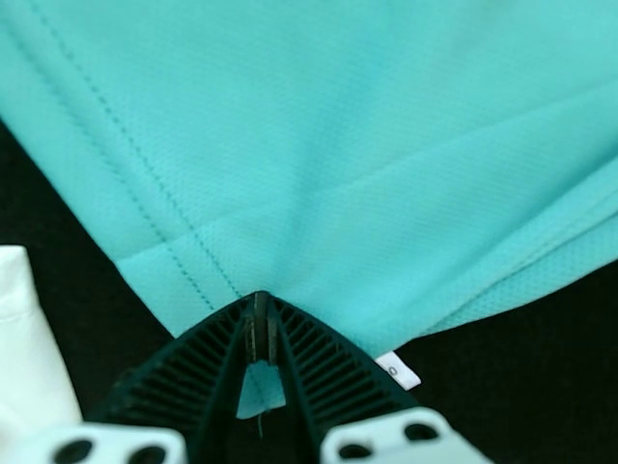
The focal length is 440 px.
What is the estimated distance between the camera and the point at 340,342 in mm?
100

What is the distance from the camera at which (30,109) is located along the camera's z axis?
0.121 meters

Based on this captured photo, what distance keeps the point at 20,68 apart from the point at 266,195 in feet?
0.244

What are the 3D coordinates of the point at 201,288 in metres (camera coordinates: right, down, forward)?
(-0.029, 0.019, 0.130)

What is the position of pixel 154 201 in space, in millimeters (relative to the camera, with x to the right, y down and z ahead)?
(-41, -7, 125)

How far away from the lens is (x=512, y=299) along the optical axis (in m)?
0.128

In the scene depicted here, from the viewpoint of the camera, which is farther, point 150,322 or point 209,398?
point 150,322

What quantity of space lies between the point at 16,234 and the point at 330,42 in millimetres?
108

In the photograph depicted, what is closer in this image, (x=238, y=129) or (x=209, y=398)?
(x=209, y=398)

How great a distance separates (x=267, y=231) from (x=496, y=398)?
0.311 feet

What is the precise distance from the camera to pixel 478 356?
0.467 ft

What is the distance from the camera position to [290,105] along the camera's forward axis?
0.121 m

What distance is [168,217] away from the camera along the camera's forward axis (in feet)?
0.414

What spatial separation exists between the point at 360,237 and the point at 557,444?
4.06 inches

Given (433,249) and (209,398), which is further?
(433,249)

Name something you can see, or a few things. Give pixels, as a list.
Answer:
- small white label (398, 369)

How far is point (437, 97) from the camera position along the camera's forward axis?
4.70 inches

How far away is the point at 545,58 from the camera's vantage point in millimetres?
117
